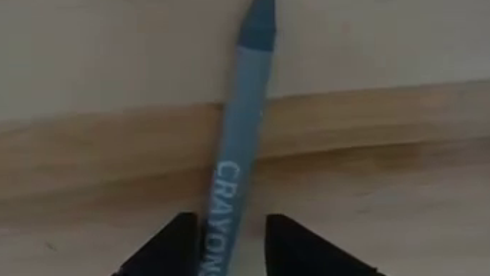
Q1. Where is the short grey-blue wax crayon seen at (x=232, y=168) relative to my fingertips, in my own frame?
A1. Left by 0.2 cm, then up by 1.7 cm, then forward by 0.2 cm.

